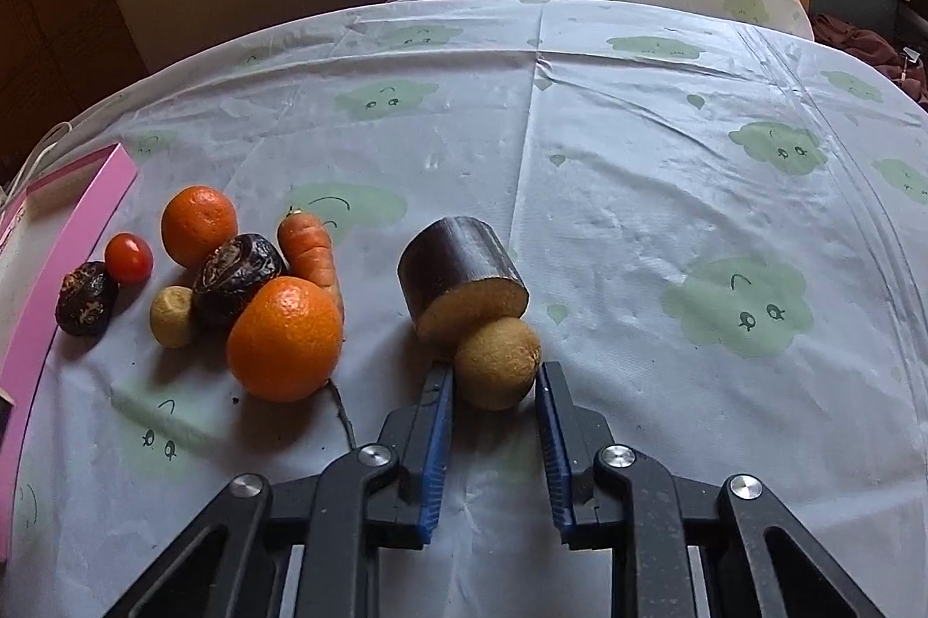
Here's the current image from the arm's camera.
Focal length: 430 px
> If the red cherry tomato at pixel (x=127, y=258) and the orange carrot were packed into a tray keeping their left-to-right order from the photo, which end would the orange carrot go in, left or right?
right
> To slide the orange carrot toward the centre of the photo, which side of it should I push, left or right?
left
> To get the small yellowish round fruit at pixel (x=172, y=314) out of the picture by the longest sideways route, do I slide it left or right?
right
